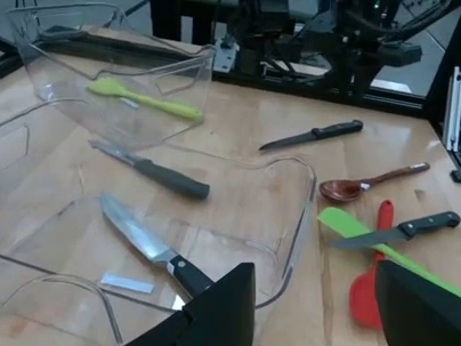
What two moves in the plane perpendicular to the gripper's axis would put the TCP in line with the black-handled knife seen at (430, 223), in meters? right by 0.161, down by 0.101
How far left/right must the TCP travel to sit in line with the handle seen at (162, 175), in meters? left by 0.142
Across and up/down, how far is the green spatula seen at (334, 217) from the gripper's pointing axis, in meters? right by 0.048, down by 0.084
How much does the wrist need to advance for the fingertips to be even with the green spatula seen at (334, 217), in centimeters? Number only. 26.3
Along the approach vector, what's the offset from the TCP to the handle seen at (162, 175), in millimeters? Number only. 309
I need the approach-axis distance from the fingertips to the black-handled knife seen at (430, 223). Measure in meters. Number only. 0.289
